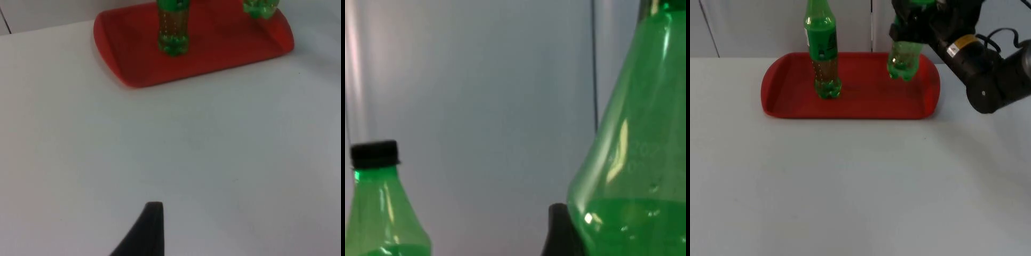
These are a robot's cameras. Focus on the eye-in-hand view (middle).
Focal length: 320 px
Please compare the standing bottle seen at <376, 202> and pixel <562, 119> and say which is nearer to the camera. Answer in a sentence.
In the comparison between the standing bottle seen at <376, 202> and pixel <562, 119>, the closer to the camera is the standing bottle seen at <376, 202>.
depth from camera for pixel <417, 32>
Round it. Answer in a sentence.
Seen from the camera, pixel <417, 32> lies at a depth of 43 cm.
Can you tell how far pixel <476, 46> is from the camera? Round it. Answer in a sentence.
Pixel <476, 46> has a depth from the camera of 40 cm.
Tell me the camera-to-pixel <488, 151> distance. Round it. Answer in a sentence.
The z-distance from the camera to pixel <488, 151> is 40 cm.
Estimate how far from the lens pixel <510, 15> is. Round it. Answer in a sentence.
In this image, the depth of pixel <510, 15> is roughly 39 cm.
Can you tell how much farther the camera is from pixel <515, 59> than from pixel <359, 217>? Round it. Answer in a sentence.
From the viewpoint, pixel <515, 59> is farther than pixel <359, 217> by approximately 17 cm.
